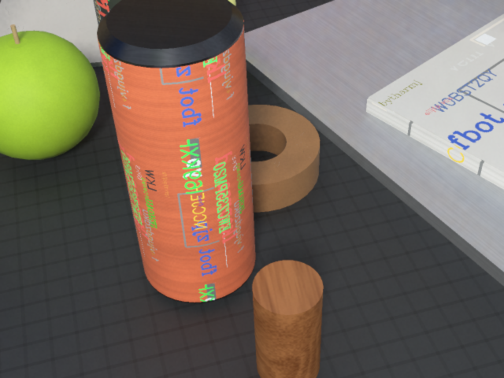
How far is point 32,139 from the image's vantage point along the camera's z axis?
0.38m

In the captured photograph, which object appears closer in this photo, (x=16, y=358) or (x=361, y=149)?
(x=16, y=358)

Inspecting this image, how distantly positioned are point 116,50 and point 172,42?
0.02 meters

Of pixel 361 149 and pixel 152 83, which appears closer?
pixel 152 83

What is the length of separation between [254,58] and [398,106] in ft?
0.35

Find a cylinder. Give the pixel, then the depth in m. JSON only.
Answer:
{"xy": [287, 320], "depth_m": 0.272}

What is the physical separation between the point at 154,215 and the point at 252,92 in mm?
178

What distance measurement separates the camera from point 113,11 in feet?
0.88

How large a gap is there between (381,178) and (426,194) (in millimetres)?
28

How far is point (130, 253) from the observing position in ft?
1.19

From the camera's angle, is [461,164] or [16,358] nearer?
[16,358]

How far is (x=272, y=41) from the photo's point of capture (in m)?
0.49

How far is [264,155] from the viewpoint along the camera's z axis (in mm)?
415

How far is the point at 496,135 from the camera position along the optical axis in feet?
1.29

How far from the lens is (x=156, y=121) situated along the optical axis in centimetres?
26.6

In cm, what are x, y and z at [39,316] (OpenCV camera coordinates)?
(-9.6, 5.8, 33.7)

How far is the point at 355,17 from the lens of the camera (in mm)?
506

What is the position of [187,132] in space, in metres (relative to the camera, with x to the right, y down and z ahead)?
(-0.024, -0.020, 0.269)
